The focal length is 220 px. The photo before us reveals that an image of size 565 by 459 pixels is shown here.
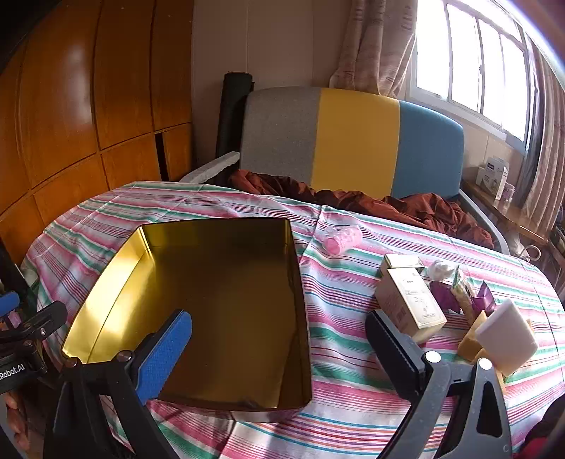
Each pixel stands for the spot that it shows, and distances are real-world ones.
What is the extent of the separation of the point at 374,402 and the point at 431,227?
0.47 meters

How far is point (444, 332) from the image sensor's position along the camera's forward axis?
0.22 meters

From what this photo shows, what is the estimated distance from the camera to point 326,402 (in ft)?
0.55

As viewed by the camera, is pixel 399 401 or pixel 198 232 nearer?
pixel 399 401

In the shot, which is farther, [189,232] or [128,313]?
[189,232]

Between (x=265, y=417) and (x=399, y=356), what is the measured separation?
135 mm

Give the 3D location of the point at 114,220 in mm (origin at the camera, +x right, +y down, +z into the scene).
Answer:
(-443, -70, 463)

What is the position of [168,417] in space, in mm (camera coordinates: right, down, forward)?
(-108, 168, 143)

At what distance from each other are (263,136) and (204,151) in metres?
0.59

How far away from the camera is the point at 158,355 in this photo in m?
0.07

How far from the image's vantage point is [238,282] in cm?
30.3

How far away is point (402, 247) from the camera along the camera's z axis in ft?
1.25

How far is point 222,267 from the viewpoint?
0.33 metres

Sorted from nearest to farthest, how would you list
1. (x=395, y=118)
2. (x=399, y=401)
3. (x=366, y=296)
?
(x=399, y=401) < (x=366, y=296) < (x=395, y=118)

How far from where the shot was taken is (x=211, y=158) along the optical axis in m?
1.35

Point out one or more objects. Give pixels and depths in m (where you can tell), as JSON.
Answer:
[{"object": "beige carton", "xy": [410, 304], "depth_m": 0.208}, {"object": "pink bottle", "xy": [343, 238], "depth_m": 0.347}, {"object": "smaller box", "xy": [403, 263], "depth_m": 0.297}, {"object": "rust-red blanket", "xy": [406, 208], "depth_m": 0.566}, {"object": "white block", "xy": [507, 335]}]

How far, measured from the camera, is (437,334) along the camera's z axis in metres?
0.22

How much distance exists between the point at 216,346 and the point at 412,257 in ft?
1.04
